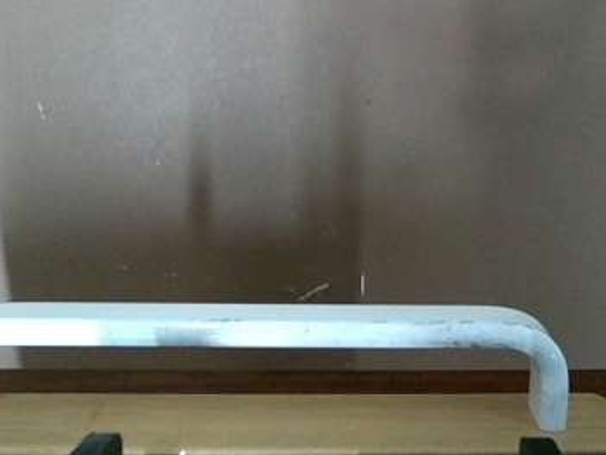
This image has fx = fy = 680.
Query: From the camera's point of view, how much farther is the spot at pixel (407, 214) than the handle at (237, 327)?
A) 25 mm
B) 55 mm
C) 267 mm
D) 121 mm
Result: D) 121 mm
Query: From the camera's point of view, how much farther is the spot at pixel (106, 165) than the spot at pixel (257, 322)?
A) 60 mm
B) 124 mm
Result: B) 124 mm
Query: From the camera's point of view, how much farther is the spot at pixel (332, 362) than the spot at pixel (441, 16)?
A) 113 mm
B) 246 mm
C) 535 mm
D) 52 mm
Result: D) 52 mm
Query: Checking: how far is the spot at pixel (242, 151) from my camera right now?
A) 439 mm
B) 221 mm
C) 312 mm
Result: C) 312 mm
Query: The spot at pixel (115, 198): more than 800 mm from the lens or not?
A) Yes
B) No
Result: B) No
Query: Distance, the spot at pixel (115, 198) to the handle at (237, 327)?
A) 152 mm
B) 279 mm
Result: A) 152 mm
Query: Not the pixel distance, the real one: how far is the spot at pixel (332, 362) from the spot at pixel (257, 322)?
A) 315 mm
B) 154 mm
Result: B) 154 mm
